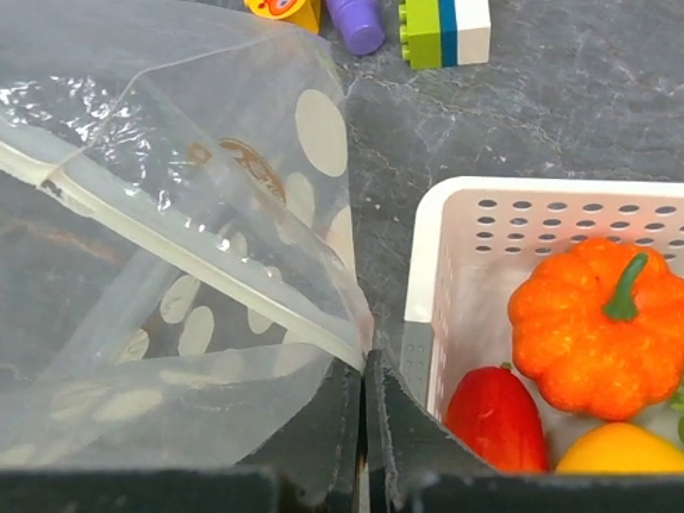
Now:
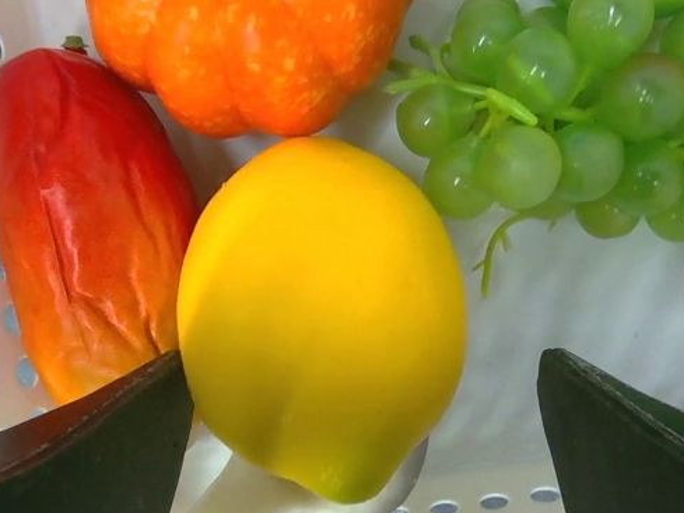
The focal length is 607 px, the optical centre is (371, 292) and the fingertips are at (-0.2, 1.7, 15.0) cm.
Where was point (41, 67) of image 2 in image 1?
[492, 376]
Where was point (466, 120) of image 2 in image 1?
out of view
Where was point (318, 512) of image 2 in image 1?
out of view
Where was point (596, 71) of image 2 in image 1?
out of view
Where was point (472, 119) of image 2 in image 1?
out of view
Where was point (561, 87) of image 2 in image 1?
out of view
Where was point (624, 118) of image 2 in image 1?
out of view
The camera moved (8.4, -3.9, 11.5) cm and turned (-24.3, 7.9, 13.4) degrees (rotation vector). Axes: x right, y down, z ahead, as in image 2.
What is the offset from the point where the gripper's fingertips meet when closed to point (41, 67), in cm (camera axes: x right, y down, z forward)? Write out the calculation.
Same point in image 1: (492, 376)
Lens distortion: small
With the camera's turn undone = (492, 376) rotated by (24.3, -7.9, -13.4) degrees = (395, 94)
Shift in x = 395 − 41 = 354 px
Pixels from centre = 395 − 371 = 24 px
Depth = (focal length × move right − pixels from centre × move ahead) ÷ shift = (607 × 8.4 − 24 × 11.5) ÷ 354 = (5098.8 − 276) ÷ 354 = 4822.8 ÷ 354 = 13.6 cm
Right of the camera = (x − centre x) × depth ÷ focal length = (41 − 371) × 13.6 ÷ 607 = -7.4 cm
Down from the camera = (y − centre y) × depth ÷ focal length = (67 − 292) × 13.6 ÷ 607 = -5.0 cm
From the fingertips = (right, down, depth) − fingertips = (-7.4, -5.0, 13.6) − (-0.2, 1.7, 15.0) = (-7.2, -6.7, -1.4) cm
Would closing now pinch that exact spot? no
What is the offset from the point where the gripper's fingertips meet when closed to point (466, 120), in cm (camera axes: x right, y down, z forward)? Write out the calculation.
Same point in image 1: out of view, so can't triangulate
Estimated depth ≈ 14.5 cm
Right of the camera = (x − centre x) × depth ÷ focal length = (466 − 371) × 14.5 ÷ 607 = 2.3 cm
Down from the camera = (y − centre y) × depth ÷ focal length = (120 − 292) × 14.5 ÷ 607 = -4.1 cm
From the fingertips = (right, down, depth) − fingertips = (2.3, -4.1, 14.5) − (-0.2, 1.7, 15.0) = (2.5, -5.8, -0.5) cm
Would closing now pinch that exact spot? no
